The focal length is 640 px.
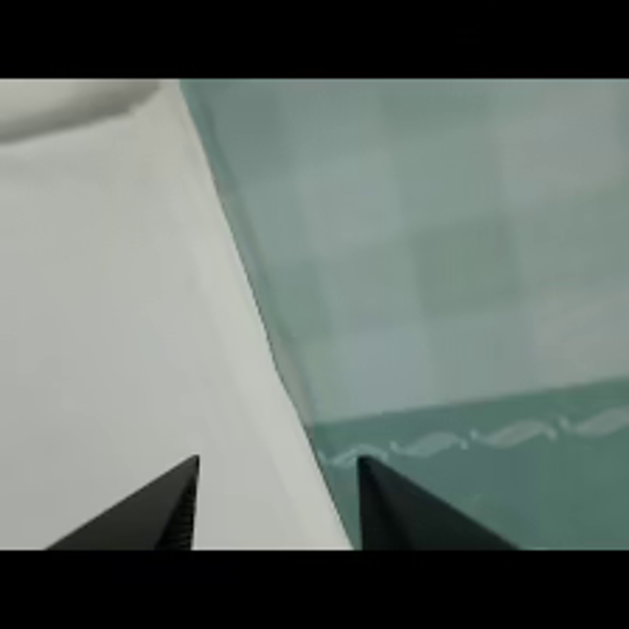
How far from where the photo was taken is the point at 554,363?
27.1 centimetres

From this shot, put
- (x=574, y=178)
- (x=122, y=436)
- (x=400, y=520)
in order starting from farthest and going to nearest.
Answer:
(x=122, y=436) → (x=574, y=178) → (x=400, y=520)

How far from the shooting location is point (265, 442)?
32.4 cm

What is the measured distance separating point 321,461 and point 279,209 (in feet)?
0.406

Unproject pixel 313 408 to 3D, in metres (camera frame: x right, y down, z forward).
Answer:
(0.019, 0.029, 0.311)

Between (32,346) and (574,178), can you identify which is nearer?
(574,178)

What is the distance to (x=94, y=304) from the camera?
1.093 feet

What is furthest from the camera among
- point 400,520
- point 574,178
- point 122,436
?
point 122,436

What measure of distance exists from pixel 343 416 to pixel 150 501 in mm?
164

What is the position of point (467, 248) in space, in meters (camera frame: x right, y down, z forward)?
(0.081, -0.042, 0.268)

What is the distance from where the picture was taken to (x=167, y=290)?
1.043ft

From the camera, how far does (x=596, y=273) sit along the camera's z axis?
10.16 inches

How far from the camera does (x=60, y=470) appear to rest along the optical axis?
0.370 meters

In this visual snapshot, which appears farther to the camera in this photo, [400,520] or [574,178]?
[574,178]

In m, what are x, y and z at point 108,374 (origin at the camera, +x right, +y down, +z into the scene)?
(-0.088, 0.014, 0.342)

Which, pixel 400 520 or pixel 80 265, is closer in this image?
pixel 400 520

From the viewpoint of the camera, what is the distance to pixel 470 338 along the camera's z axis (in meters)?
0.279

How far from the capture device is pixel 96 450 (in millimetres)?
358

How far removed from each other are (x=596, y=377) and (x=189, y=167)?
200 millimetres

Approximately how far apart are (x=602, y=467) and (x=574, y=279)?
0.083 metres

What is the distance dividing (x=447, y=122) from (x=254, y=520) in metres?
0.214

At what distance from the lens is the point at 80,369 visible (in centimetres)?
34.7

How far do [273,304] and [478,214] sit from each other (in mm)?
99
